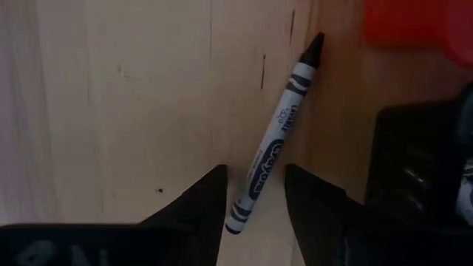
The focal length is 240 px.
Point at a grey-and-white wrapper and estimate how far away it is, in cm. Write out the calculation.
Location: (281, 125)
Endpoints: (232, 232), (307, 65)
Apparent size = sqrt((307 - 232)**2 + (232 - 65)**2) = 183 px
True size ~ 7.7 cm
Distance = focal length * true size / apparent size = 240 * 7.7 / 183 = 10.1 cm
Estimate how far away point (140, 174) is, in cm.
10.3
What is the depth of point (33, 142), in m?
0.10
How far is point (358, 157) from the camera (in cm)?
10.1
